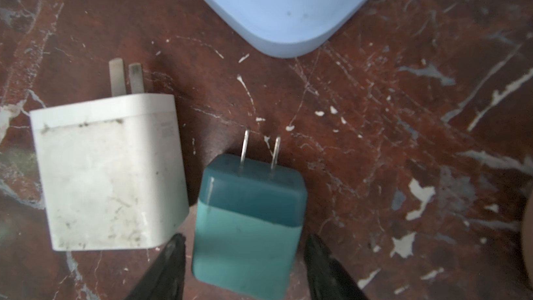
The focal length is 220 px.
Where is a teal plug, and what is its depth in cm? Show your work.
Pixel: (253, 193)
Endpoints: (197, 203), (302, 224)
Size in pixels = √((302 - 197)² + (224 - 203)²) = 107 px
Physical size ≈ 4.0 cm
Distance from the camera = focal length · physical size / size in pixels = 220 · 4.0 / 107 = 8.2 cm
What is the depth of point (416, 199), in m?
0.098
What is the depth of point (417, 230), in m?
0.098
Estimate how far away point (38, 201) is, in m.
0.130
